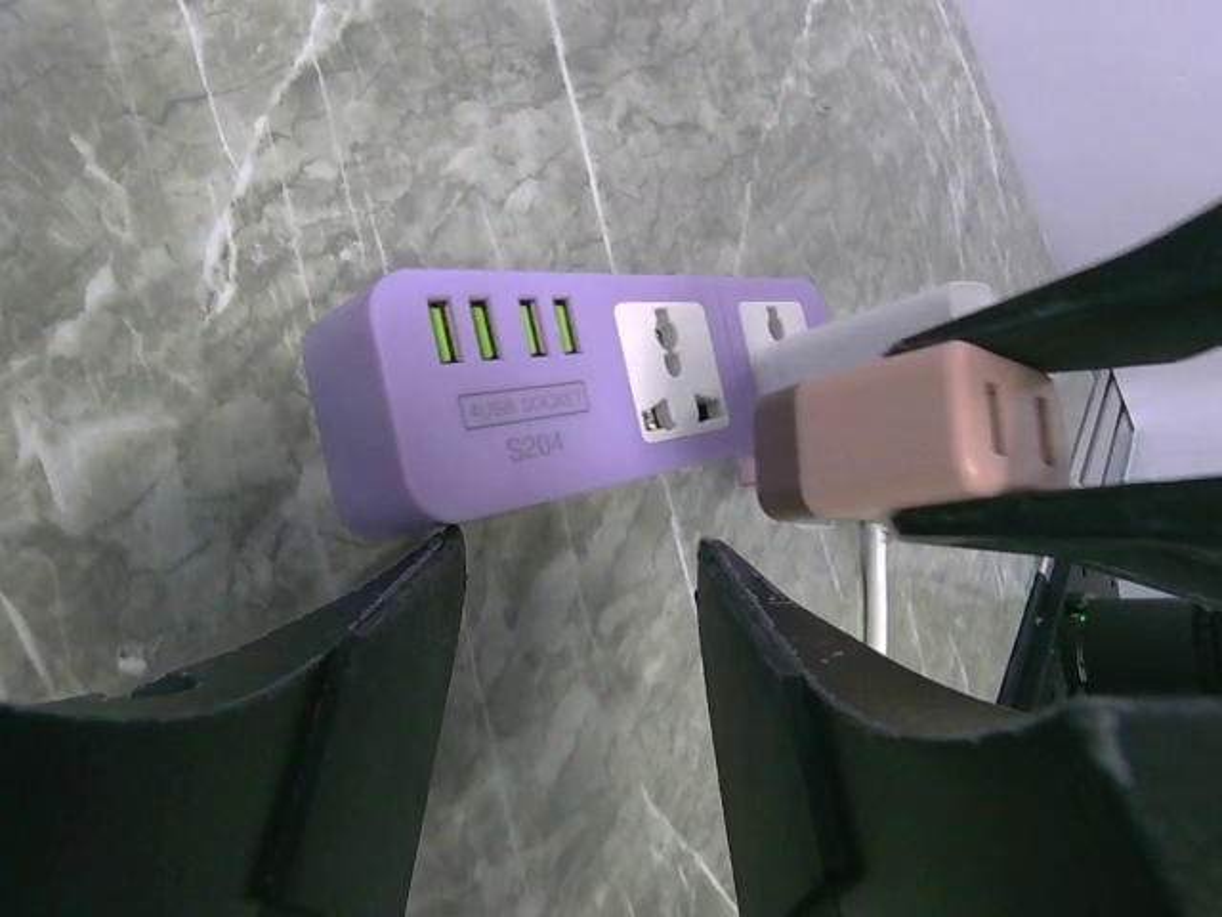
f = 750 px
Operator: To separate the brownish-pink adapter from the purple power strip by inserting the gripper between them, on which side of the purple power strip does it enter in the image, left or right?
Robot: Right.
Operator: After the wrist spins the camera half a turn around its viewing axis, where would the brownish-pink adapter be relative to the purple power strip: left or right?
Robot: Left.
Operator: Would the plug have to move rightward in the picture to reach its centre?
Robot: No.
